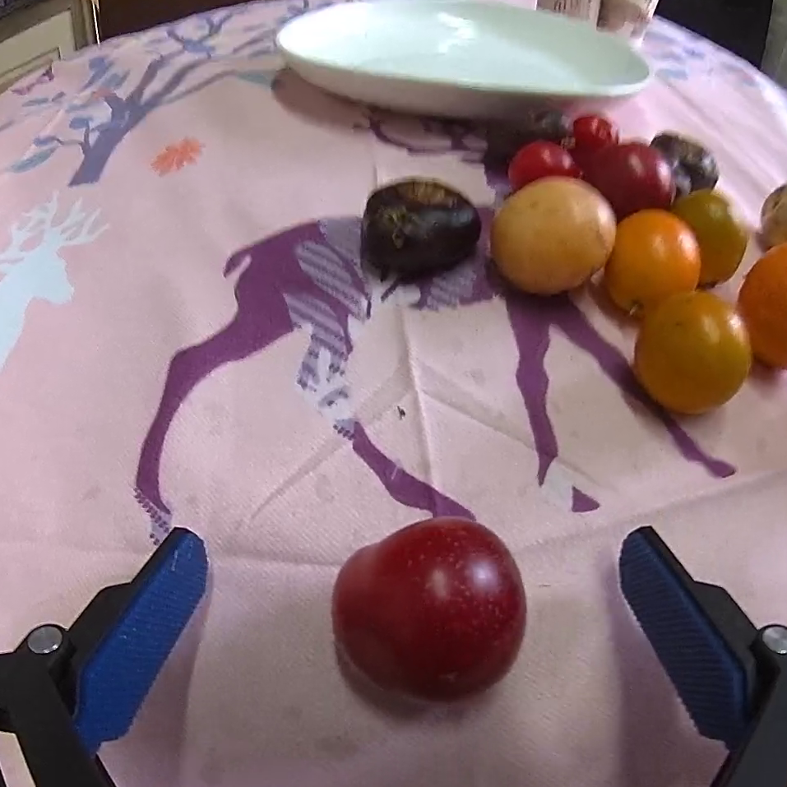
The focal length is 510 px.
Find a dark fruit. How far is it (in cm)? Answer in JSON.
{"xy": [421, 228], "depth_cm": 16.6}
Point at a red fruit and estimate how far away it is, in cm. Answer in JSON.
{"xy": [430, 603], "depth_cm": 8.0}
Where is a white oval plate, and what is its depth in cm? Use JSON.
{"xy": [403, 53], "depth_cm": 31.5}
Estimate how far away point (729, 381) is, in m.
0.127
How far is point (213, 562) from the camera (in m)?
0.118
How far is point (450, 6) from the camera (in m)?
0.354
